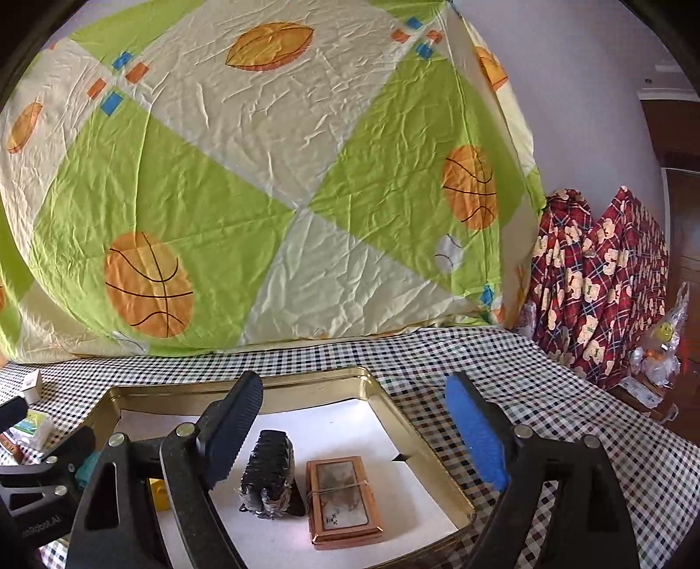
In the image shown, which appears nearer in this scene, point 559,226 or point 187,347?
point 187,347

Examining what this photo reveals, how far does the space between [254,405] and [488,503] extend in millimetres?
185

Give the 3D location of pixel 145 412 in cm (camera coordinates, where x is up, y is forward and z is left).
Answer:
(-12.0, 20.9, 22.5)

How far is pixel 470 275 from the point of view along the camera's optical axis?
460 millimetres

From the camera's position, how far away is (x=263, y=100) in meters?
0.292

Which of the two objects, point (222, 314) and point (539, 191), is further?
point (539, 191)

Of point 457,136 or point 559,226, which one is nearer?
point 457,136

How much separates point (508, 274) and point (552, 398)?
0.353m

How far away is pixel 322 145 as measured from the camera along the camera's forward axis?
33.7cm

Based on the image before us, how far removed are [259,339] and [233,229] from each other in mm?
164

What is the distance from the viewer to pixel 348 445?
8.35 inches

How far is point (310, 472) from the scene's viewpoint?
162mm

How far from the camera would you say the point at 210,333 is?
1.149 feet

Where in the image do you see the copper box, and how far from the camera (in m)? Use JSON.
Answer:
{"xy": [344, 499], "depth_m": 0.138}

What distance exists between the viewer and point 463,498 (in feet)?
0.362

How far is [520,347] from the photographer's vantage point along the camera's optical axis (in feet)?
1.242

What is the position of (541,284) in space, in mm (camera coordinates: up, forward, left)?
(40, 524, -448)

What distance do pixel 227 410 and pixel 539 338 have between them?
2.108ft

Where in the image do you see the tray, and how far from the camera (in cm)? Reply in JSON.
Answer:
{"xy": [420, 442], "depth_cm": 16.2}
